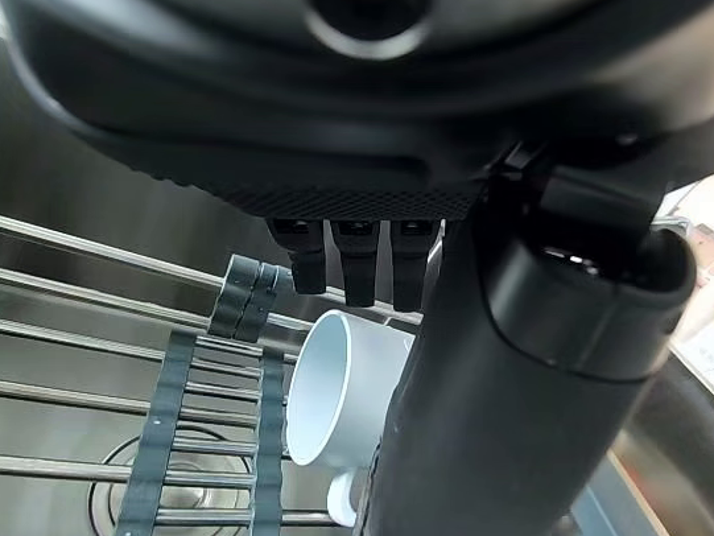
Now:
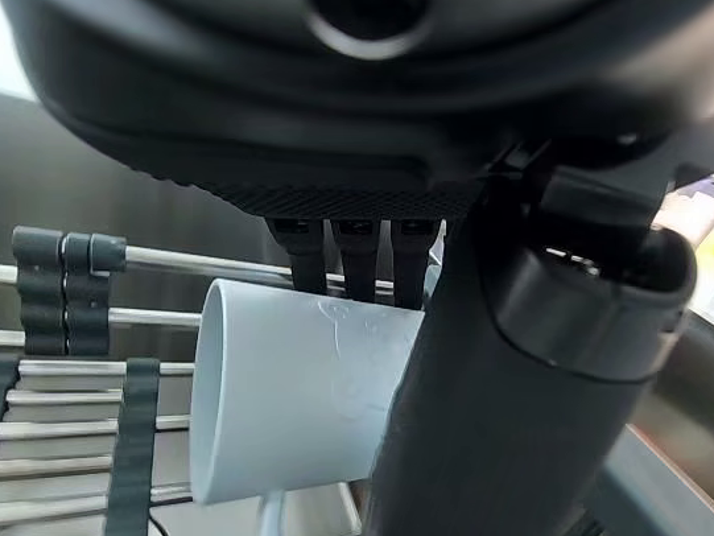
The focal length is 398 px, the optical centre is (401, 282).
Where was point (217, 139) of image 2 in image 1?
on the gripper
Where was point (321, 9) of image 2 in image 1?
on the gripper
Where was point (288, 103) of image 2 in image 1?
on the gripper
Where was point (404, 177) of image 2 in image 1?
on the gripper
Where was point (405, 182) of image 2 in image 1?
on the gripper
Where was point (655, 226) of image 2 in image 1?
on the gripper
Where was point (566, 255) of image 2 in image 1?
on the gripper
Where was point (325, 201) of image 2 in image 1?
on the gripper
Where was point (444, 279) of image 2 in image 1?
on the gripper
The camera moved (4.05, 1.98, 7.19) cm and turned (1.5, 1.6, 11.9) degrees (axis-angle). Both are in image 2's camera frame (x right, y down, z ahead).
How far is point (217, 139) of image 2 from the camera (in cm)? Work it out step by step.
In image 1: it moves with the camera, so can't triangulate
Depth ≈ 5.2 cm
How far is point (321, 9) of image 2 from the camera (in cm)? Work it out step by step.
In image 1: it moves with the camera, so can't triangulate
Depth ≈ 4.1 cm
